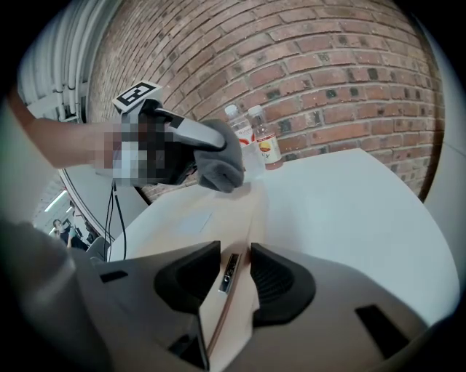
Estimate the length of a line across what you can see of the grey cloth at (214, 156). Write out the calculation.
Real span ≈ 6.7 cm
Edges: (195, 159), (241, 153)
Span in pixels = √((241 - 195)² + (159 - 153)²) = 46 px
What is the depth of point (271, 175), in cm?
32.4
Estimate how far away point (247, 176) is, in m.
0.387
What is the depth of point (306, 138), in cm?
30.9
